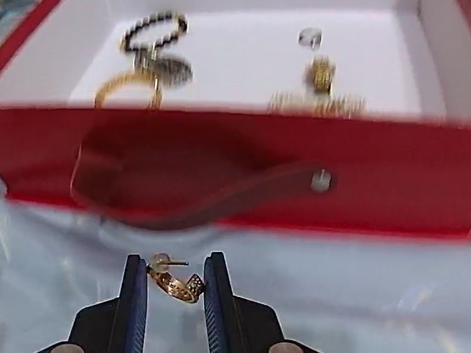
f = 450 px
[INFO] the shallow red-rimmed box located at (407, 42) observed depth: 34.0 cm
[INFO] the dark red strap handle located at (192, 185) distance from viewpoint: 24.3 cm
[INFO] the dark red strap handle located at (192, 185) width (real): 3.9 cm
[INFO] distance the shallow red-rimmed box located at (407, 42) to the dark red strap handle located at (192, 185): 24.5 cm
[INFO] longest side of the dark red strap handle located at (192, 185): 11.6 cm
